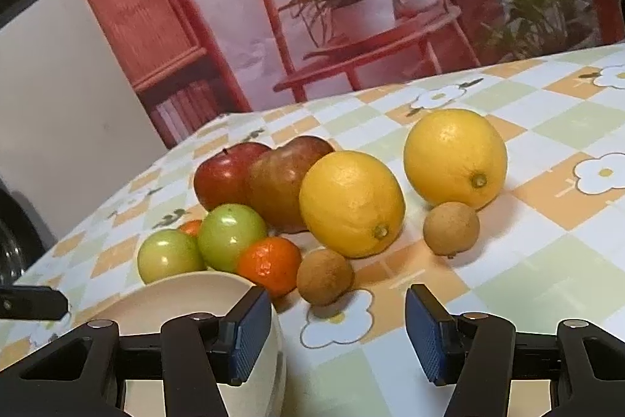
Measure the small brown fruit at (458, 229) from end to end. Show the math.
Real size ≈ 2.8 cm
Opposite edges: (423, 229), (479, 229)
Size in the image = 479 - 423 = 56 px
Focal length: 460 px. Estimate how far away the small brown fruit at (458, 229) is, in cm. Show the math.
Distance = focal length × real size / size in the image = 460 × 2.8 / 56 = 23.0 cm
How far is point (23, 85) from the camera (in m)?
1.125
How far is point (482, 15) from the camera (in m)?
1.003
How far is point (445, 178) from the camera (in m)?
0.226
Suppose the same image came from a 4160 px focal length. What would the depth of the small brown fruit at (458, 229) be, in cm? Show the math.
Distance = focal length × real size / size in the image = 4160 × 2.8 / 56 = 208.0 cm
